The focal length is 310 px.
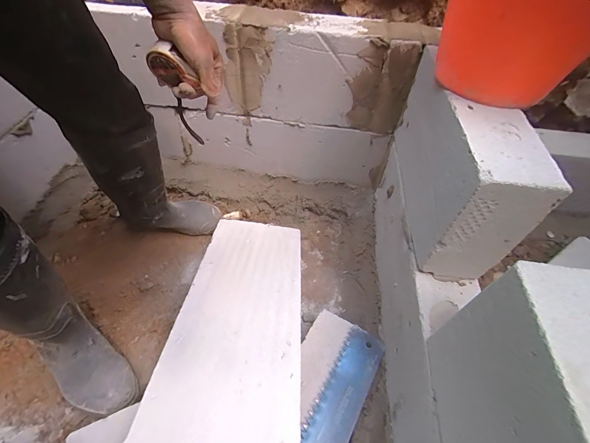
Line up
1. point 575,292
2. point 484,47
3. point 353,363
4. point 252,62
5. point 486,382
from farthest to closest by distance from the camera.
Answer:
point 252,62 → point 353,363 → point 484,47 → point 486,382 → point 575,292

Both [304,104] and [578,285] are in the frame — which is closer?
[578,285]

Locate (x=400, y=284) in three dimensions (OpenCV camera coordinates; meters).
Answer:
(0.188, 0.113, 0.550)

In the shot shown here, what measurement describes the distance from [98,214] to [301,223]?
550mm

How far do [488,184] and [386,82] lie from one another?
1.278 ft

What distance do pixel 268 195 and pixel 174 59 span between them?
1.659 feet

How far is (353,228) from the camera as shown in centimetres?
84.6

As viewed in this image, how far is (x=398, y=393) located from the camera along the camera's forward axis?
494 millimetres

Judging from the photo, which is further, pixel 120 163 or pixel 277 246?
pixel 277 246

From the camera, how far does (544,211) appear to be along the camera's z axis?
36.3 cm

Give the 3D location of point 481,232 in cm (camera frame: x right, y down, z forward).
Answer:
(24.1, 1.4, 39.9)

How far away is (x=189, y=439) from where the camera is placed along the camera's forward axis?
0.347 m

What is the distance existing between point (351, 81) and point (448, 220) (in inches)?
15.49

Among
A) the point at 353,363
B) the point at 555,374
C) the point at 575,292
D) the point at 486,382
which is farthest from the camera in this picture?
the point at 353,363

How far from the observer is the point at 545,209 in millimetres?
361

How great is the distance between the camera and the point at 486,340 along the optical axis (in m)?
0.294

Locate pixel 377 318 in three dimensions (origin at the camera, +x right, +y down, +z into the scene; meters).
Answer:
(0.170, 0.200, 0.637)

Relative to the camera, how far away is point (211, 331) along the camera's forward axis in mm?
474

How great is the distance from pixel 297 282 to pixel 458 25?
465 mm

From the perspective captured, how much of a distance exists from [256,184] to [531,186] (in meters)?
0.664

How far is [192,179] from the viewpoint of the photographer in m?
0.900

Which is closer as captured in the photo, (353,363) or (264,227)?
(353,363)

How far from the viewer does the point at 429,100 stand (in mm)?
517
